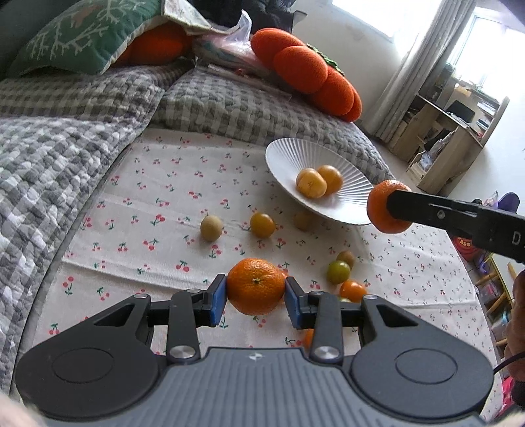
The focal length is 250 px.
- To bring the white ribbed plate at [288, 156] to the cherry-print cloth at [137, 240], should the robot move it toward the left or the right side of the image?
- left
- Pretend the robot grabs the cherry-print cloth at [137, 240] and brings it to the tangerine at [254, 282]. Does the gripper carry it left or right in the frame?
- right
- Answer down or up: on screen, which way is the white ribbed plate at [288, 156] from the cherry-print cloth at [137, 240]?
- up
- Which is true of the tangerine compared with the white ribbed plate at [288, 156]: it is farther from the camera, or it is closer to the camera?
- closer
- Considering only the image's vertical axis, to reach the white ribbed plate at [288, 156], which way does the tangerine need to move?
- up
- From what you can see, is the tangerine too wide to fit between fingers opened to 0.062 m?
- nope
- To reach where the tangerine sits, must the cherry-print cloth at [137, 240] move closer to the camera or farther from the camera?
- closer
